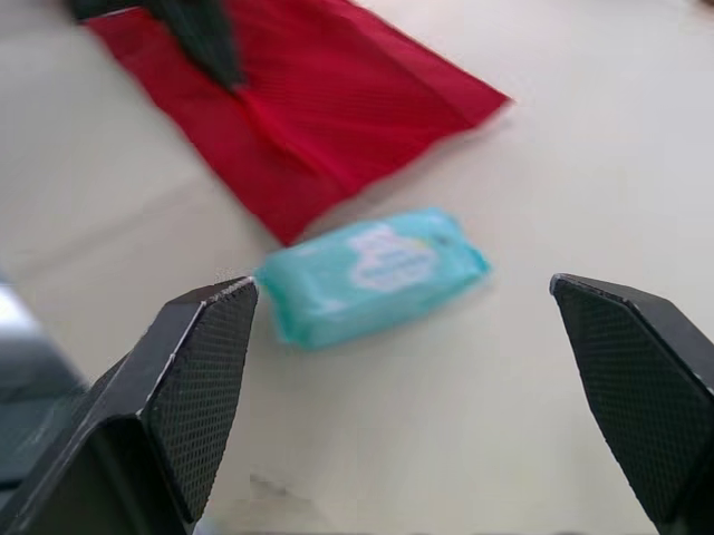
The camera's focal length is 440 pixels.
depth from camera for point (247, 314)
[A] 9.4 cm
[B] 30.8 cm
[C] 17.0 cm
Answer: A
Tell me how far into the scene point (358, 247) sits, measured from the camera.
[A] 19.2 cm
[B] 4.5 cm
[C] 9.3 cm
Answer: A
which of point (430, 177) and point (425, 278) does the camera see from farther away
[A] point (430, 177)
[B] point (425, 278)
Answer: A
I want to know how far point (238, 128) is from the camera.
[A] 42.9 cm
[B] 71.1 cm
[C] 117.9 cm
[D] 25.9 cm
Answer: D
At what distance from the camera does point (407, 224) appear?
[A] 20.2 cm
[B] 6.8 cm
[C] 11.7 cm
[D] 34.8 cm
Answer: A
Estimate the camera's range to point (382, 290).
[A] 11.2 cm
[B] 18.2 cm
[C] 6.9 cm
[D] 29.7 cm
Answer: B
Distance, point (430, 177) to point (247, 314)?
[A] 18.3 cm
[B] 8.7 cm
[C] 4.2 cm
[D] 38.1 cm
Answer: A
